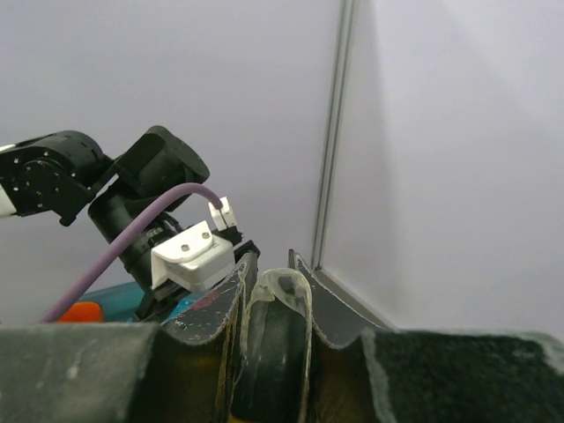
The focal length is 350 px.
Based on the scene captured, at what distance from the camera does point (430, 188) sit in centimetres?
74.7

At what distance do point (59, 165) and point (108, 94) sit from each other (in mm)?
426

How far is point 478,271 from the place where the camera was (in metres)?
0.69

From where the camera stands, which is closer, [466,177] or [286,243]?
[466,177]

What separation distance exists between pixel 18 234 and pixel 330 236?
2.523 ft

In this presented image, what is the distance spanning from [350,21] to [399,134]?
0.32 m

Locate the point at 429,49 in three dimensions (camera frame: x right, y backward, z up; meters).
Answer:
(0.301, -0.698, 0.336)

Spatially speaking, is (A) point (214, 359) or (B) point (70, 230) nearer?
(A) point (214, 359)

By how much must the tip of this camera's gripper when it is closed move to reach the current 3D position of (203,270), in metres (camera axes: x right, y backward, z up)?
(-0.053, -0.098, -0.020)

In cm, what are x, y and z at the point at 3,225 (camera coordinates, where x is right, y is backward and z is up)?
(-52.2, -63.8, -2.0)

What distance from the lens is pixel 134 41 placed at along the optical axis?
638mm

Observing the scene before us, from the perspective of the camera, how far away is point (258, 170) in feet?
2.91

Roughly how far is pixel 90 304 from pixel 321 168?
668mm

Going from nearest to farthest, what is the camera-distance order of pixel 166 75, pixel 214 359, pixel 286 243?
pixel 214 359
pixel 166 75
pixel 286 243

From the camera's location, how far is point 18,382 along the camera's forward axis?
0.097ft

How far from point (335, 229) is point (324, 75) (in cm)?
43.3

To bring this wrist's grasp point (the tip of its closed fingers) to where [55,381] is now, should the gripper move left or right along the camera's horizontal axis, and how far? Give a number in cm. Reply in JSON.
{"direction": "left", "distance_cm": 1.6}

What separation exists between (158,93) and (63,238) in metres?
0.35

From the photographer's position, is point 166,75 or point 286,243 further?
point 286,243

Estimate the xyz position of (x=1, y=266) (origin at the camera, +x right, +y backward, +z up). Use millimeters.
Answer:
(-545, -663, -101)

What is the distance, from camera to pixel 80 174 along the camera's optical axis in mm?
302

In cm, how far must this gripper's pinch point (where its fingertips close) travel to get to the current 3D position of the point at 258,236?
82.1

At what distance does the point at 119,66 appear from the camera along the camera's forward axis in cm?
64.0

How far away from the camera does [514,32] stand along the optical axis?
22.45 inches

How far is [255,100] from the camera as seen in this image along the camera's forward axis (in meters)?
0.81

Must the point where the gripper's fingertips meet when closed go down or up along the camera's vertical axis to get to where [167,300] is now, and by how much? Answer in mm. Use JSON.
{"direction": "down", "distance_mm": 59}

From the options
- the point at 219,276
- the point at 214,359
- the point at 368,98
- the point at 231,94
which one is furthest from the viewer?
the point at 368,98
